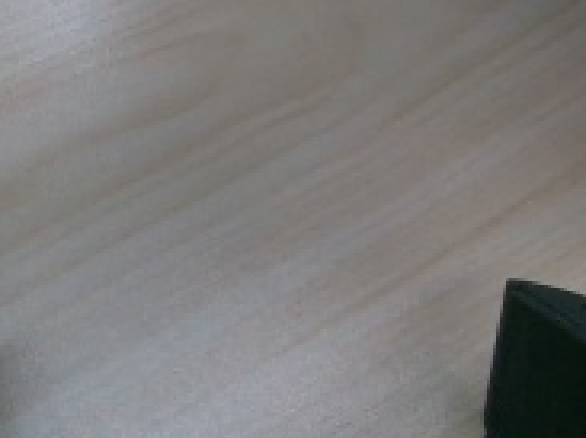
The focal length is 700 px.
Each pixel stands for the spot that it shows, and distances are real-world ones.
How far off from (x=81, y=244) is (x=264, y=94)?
4.9cm

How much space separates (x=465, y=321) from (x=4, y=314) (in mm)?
74

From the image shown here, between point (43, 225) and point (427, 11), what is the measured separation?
95mm

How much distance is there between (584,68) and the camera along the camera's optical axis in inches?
6.17

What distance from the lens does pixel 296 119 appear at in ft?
0.452

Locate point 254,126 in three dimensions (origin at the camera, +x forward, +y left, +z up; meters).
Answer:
(0.135, 0.008, 0.018)

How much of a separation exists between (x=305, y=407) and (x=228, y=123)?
0.057 metres

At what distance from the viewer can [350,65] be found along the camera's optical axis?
14.8 cm

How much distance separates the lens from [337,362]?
11.0cm

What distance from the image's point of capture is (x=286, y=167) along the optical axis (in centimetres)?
13.1

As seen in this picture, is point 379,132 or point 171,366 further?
point 379,132

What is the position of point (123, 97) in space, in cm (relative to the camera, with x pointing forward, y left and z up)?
(13.4, 3.3, 2.4)

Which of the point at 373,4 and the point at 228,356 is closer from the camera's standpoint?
the point at 228,356

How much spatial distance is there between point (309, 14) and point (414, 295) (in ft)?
0.226

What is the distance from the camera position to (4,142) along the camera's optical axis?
124 millimetres

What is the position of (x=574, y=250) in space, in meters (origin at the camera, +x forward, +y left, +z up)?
(0.129, -0.047, -0.006)

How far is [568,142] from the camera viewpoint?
0.472ft

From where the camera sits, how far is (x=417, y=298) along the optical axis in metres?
0.119

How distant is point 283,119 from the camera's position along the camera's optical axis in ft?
0.450

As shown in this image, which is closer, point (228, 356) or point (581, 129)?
point (228, 356)
